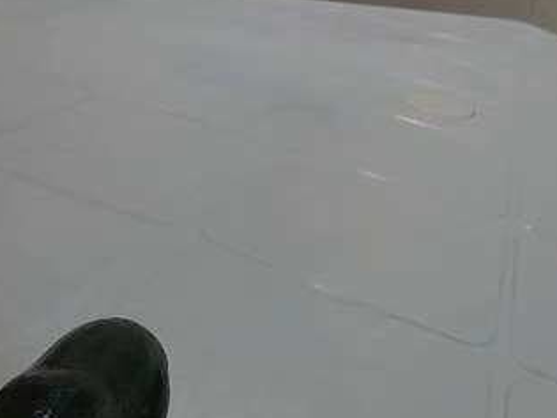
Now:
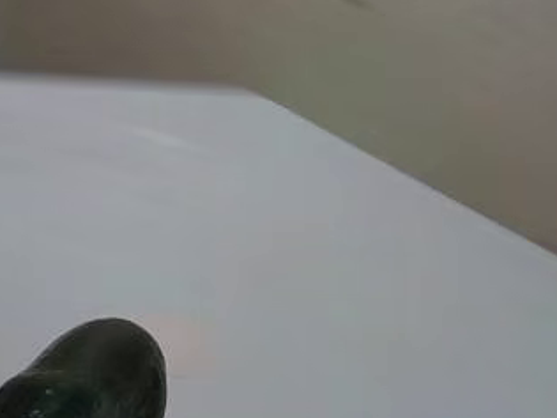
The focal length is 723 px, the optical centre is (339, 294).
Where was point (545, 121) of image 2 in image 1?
out of view
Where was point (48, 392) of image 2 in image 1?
on the gripper
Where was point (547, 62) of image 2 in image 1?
out of view
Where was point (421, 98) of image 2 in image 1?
out of view
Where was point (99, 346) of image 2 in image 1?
on the gripper
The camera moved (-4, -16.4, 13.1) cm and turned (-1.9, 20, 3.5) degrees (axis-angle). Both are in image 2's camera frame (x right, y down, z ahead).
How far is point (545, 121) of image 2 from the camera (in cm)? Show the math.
Same point in image 1: out of view, so can't triangulate
Depth ≈ 86.9 cm
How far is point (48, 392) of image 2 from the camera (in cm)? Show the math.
Same point in image 1: it moves with the camera, so can't triangulate
Depth ≈ 7.2 cm
